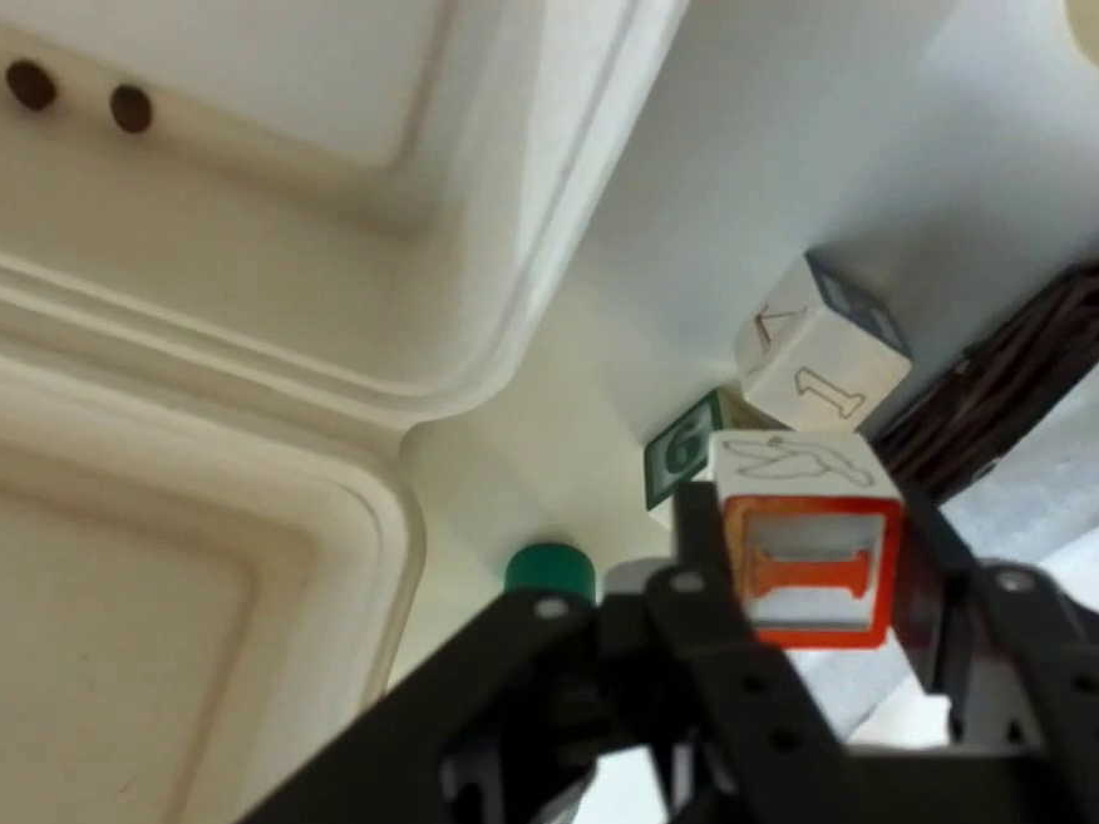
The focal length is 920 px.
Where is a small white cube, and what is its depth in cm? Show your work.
Location: (814, 571)
Edge pixels: (807, 434), (807, 649)
Size in pixels = 649 - 434 = 215 px
Physical size ≈ 4.0 cm
Depth = focal length · physical size / size in pixels = 920 · 4.0 / 215 = 17.1 cm
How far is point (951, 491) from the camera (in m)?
0.219
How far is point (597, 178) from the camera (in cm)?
17.1
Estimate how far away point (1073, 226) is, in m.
0.228
